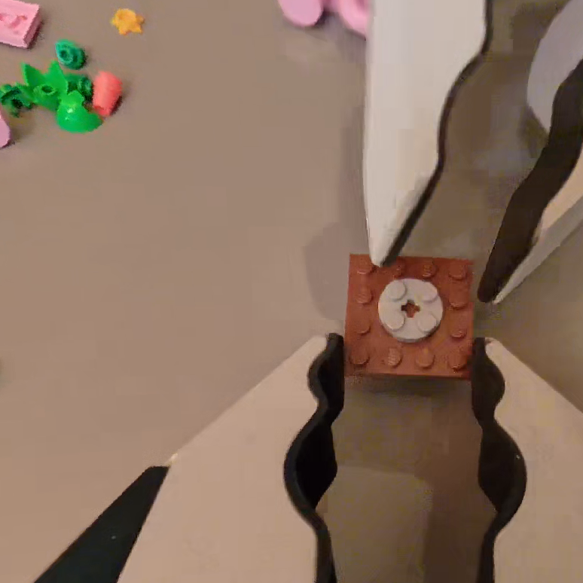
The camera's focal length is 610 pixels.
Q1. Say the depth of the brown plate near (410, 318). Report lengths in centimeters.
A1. 14.9 cm

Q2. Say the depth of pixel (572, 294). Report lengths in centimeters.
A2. 19.5 cm

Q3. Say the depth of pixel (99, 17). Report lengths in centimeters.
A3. 24.9 cm

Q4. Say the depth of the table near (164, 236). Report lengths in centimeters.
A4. 20.0 cm

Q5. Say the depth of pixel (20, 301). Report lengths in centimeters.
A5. 18.6 cm

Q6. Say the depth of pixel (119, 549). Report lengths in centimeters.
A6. 8.2 cm

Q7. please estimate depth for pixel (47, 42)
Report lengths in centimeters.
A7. 24.0 cm

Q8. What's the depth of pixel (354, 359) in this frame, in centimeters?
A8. 14.7 cm

